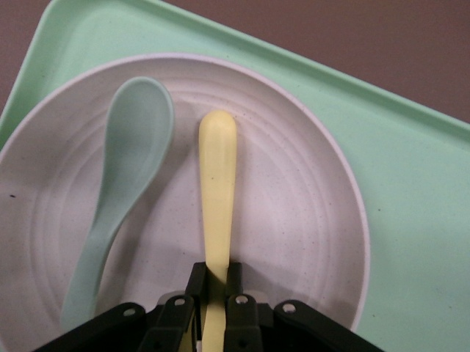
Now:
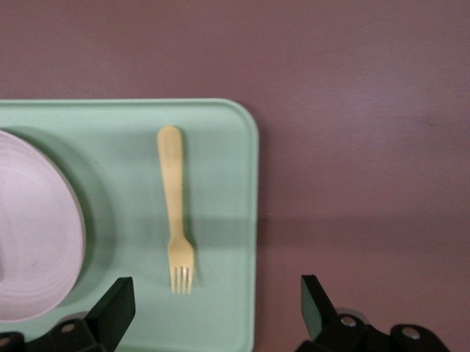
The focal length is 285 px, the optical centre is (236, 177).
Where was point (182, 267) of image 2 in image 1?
out of view
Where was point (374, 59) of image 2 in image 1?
out of view
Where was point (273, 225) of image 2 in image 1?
out of view
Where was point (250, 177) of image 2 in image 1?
out of view
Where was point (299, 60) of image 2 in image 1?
out of view
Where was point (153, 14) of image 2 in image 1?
out of view
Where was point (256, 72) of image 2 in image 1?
out of view
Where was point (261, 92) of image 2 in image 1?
out of view
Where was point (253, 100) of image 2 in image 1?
out of view
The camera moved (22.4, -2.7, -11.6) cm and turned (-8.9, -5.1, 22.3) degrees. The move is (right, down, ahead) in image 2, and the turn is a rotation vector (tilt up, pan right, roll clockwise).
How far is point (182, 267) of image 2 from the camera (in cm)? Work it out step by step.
Match in image 1: out of view, so can't triangulate
Depth by eye ≈ 27.3 cm
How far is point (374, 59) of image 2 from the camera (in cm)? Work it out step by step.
Match in image 1: out of view, so can't triangulate
Depth by eye ≈ 22.4 cm
